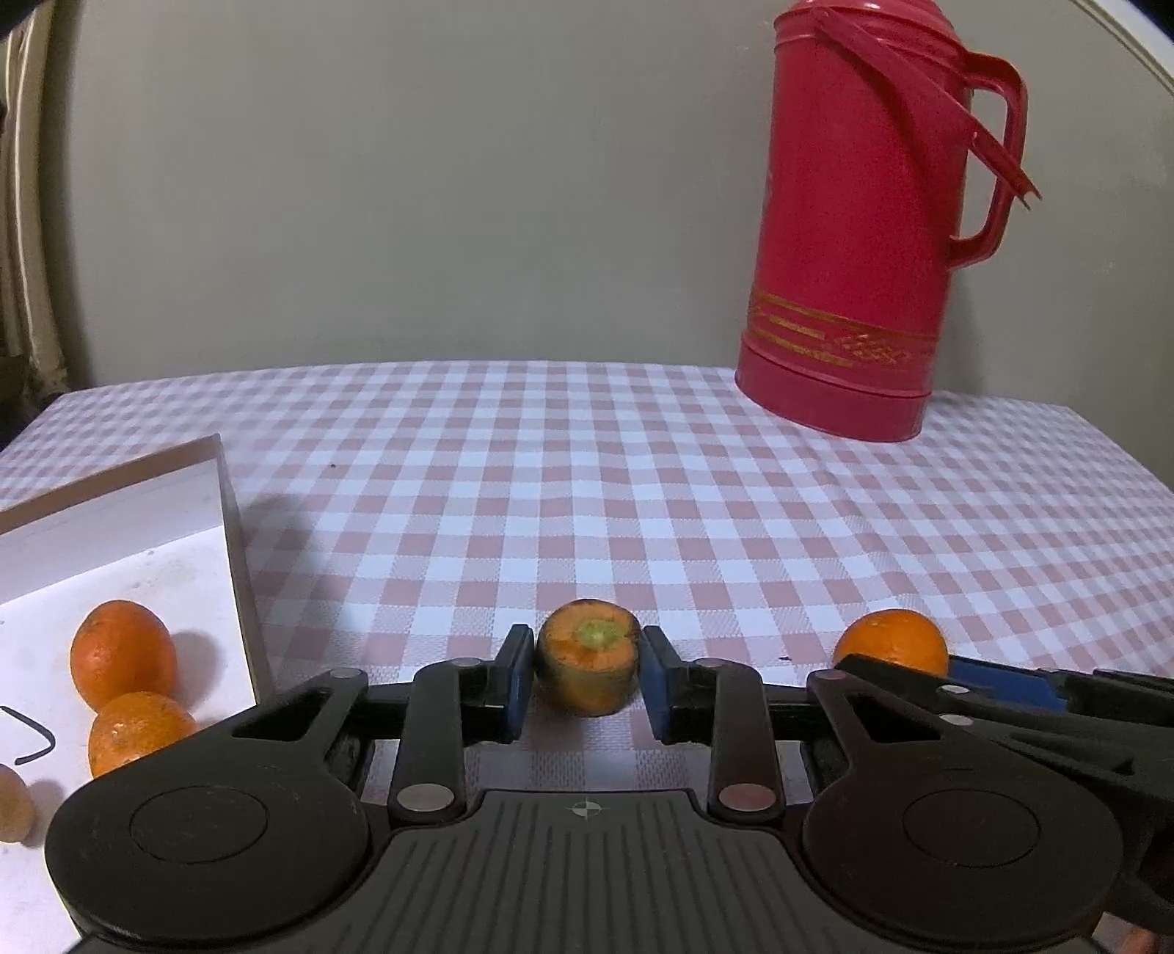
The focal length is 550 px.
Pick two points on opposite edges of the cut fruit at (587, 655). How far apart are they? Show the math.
True size ≈ 3.4 cm
Edge pixels: (586, 717), (589, 599)
Size in the image = √((589 − 586)² + (717 − 599)²) = 118 px
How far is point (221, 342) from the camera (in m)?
0.421
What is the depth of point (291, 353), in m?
0.434
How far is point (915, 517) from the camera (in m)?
0.258
